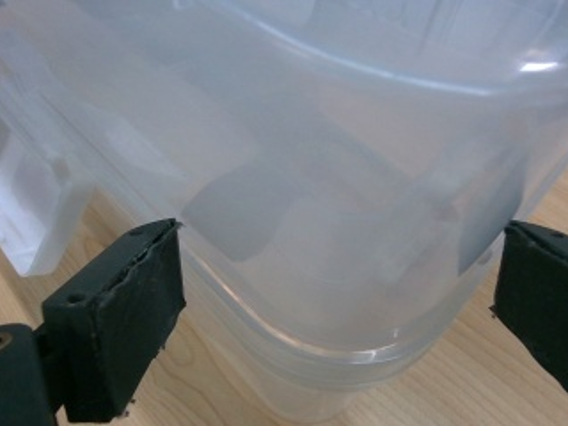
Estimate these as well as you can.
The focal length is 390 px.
Operator: Guess how far the surface at (181,347) is from the lens. Answer in a sentence.
Robot: The surface at (181,347) lies at roughly 19.7 centimetres from the camera.
Operator: Let me know the depth of the surface at (180,323). Answer in a sentence.
Robot: The depth of the surface at (180,323) is 20.4 centimetres.
Operator: Estimate the distance that separates the surface at (165,389) and the surface at (118,283). Answer in a sentence.
Robot: The surface at (165,389) and the surface at (118,283) sit about 13.6 centimetres from each other.
Operator: Which is farther from the spot the photo was taken from, the surface at (503,389) or the surface at (118,283)? Answer in a sentence.
Robot: Of the surface at (503,389) and the surface at (118,283), the one sitting further away is the surface at (503,389).
